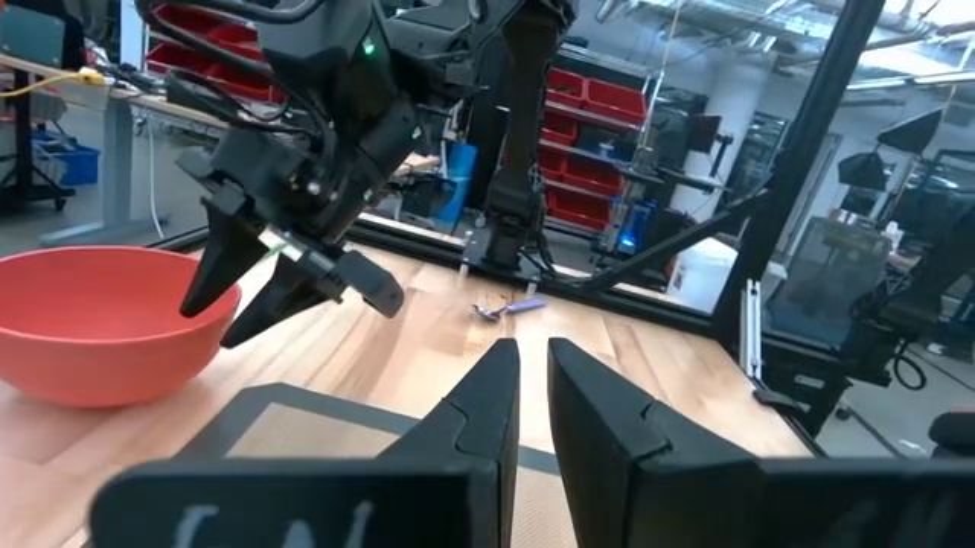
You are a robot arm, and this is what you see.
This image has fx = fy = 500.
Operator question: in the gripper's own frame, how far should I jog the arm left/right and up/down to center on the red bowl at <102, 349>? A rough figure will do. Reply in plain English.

Move the gripper 233 mm to the left and 78 mm down.

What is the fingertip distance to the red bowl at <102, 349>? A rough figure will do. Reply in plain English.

Around 289 mm, I'd say.

